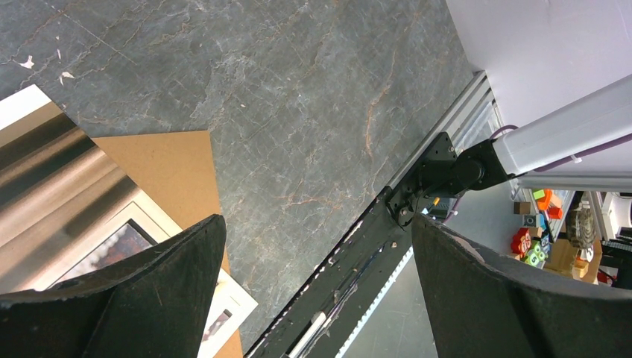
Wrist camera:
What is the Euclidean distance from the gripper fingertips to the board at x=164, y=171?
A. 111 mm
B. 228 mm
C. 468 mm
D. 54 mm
B.
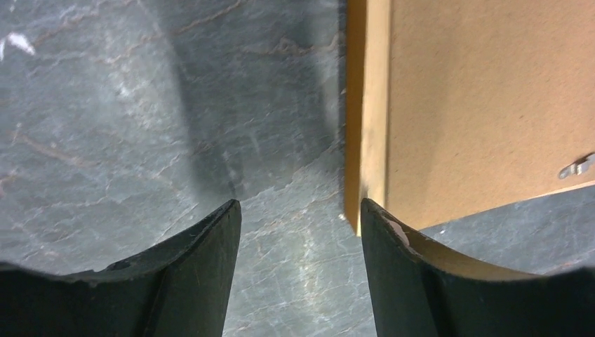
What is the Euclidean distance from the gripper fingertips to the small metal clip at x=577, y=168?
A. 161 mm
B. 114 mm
A.
